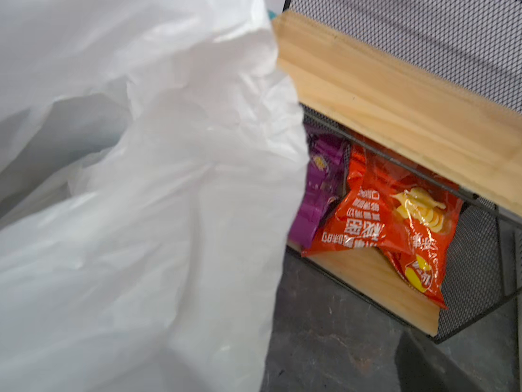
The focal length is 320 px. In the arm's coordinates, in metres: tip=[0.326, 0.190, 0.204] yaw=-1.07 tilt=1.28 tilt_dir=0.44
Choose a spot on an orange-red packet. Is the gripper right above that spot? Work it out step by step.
Orange-red packet: at (387, 227)
Where the gripper would land: (236, 379)
Gap right in the picture: about 0.158 m
Gap up in the picture: about 0.151 m
Picture right, in the arm's axes = (cos(yaw), sin(yaw)) = (cos(-1.07), sin(-1.07)) = (0.480, -0.877)
Picture up, in the arm's axes = (-sin(yaw), cos(yaw)) = (0.877, 0.480)
Move = gap right * picture right + gap up * picture up = 0.158 * (0.480, -0.877) + 0.151 * (0.877, 0.480) = (0.208, -0.066) m
Target = tip + move = (0.326, 0.190) + (0.208, -0.066) = (0.534, 0.124) m
Length of the move = sqrt(0.208^2 + (-0.066)^2) = 0.218 m
Lined up (within 0.02 m)? 0.218 >= 0.02, so no
